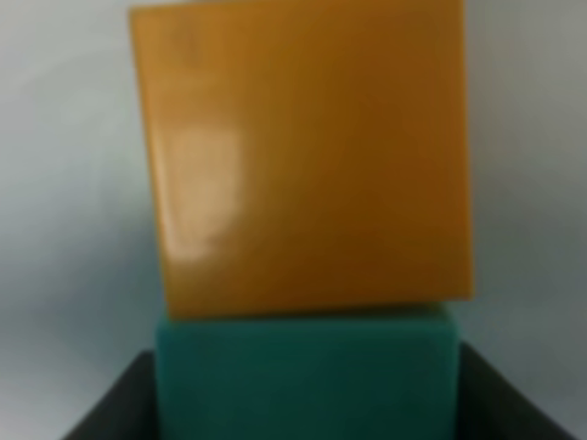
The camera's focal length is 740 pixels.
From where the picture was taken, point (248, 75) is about 0.092 m away.
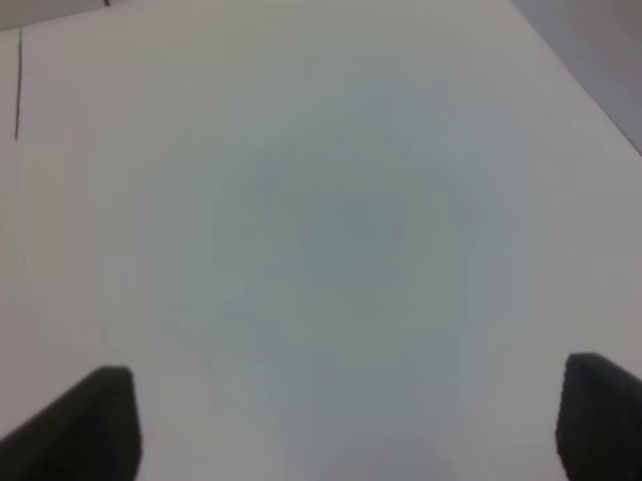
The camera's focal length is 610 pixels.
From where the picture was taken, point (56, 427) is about 0.092 m away.
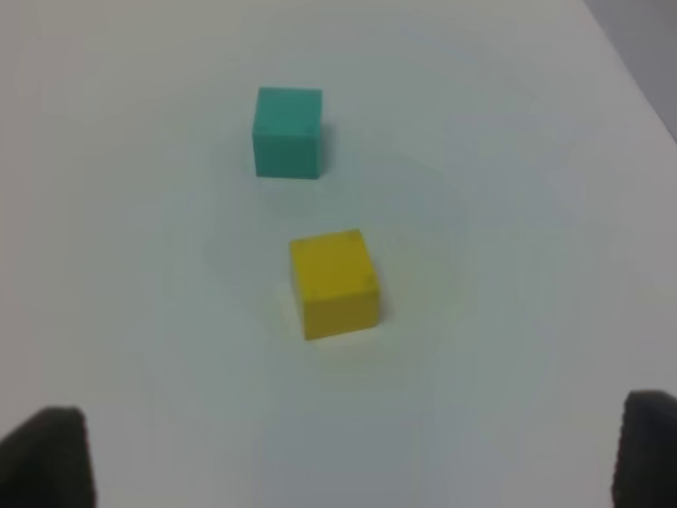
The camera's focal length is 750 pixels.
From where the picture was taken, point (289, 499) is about 0.361 m away.
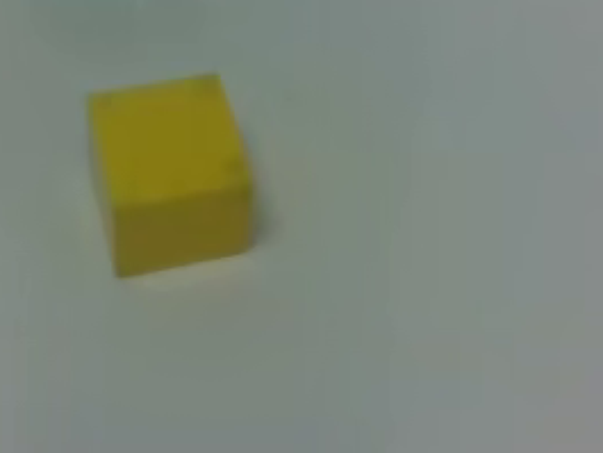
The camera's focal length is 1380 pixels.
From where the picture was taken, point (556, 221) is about 0.446 m away.
